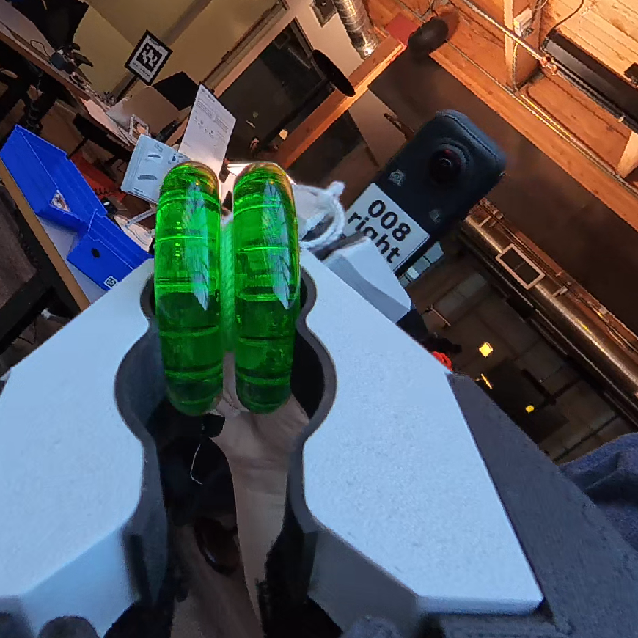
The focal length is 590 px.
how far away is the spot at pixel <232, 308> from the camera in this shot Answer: 0.116 metres.
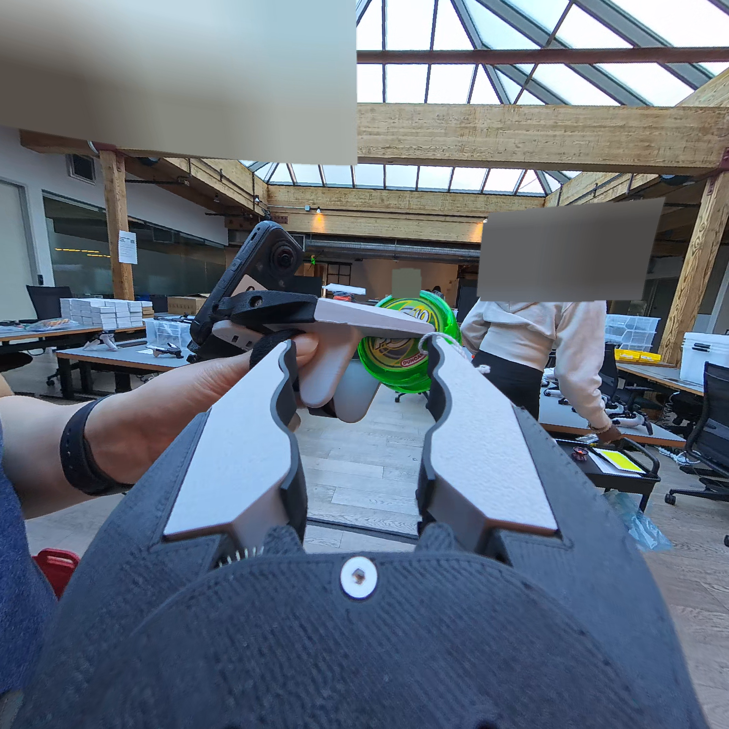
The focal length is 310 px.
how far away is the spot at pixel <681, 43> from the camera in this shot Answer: 3.707 metres.
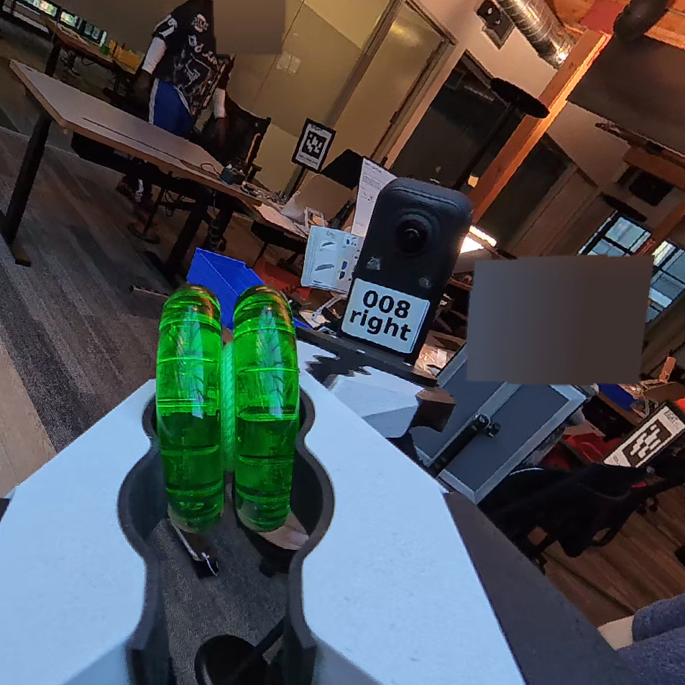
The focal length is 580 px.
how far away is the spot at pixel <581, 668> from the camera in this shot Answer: 0.069 metres.
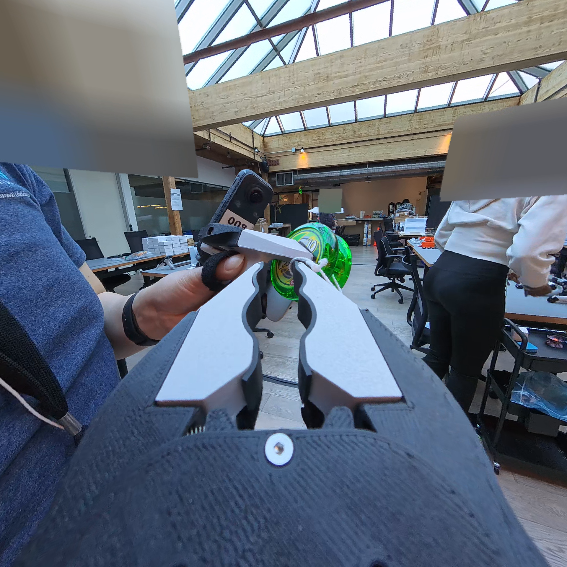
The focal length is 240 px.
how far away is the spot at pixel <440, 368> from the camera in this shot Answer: 1.304 metres.
